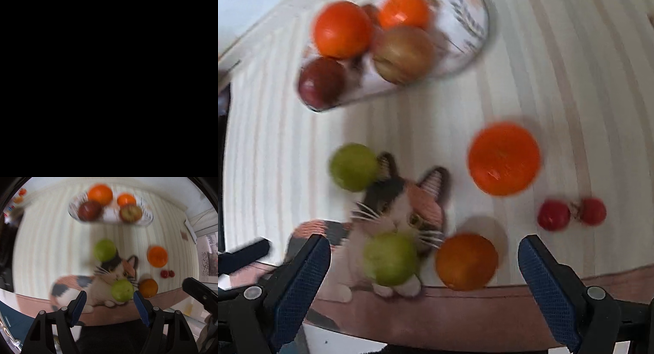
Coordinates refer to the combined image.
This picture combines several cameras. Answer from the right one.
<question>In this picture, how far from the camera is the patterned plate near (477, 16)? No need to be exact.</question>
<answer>254 mm</answer>
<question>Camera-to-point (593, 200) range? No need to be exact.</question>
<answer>207 mm</answer>
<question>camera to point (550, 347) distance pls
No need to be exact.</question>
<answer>215 mm</answer>
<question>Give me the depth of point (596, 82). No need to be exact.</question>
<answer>225 mm</answer>
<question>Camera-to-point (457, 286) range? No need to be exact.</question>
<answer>209 mm</answer>
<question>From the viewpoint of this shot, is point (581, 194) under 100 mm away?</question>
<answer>no</answer>
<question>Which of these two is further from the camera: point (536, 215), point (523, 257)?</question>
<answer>point (536, 215)</answer>
